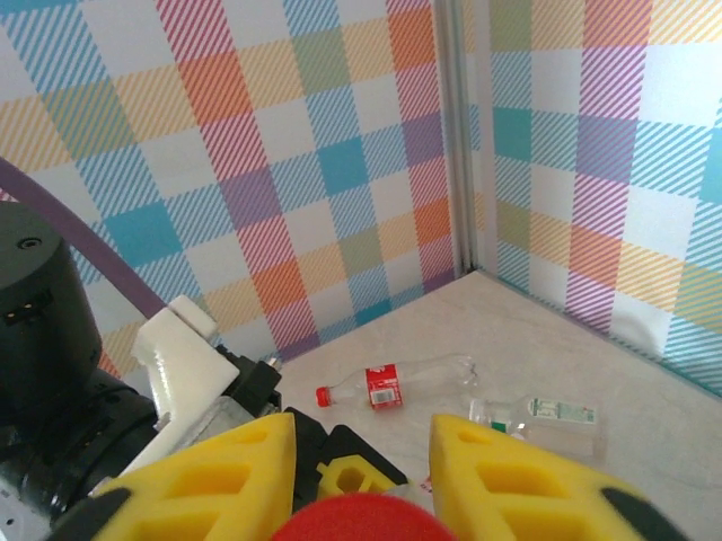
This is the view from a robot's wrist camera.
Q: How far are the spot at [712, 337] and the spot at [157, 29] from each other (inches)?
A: roughly 33.4 inches
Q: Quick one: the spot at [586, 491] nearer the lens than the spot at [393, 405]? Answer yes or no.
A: yes
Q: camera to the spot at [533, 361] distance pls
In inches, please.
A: roughly 27.7 inches
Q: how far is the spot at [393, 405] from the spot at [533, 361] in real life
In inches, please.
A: roughly 9.4 inches
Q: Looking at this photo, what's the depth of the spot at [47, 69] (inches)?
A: roughly 21.7 inches
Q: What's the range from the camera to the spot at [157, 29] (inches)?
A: roughly 23.2 inches
